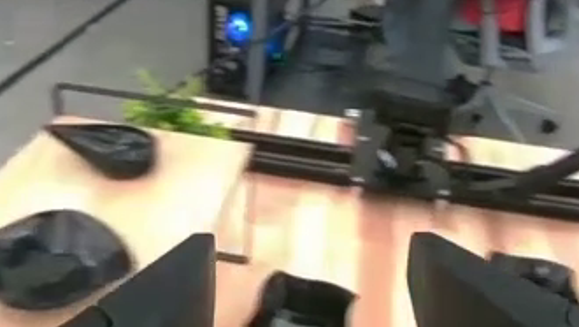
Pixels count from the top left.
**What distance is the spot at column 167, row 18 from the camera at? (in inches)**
141.0 inches

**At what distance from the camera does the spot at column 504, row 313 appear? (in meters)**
0.073 meters

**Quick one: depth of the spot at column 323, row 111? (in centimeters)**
236.6 centimeters

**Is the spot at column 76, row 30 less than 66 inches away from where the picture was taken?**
no

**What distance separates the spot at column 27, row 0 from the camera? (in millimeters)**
3699 millimeters

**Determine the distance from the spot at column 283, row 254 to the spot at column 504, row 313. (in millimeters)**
564 millimeters

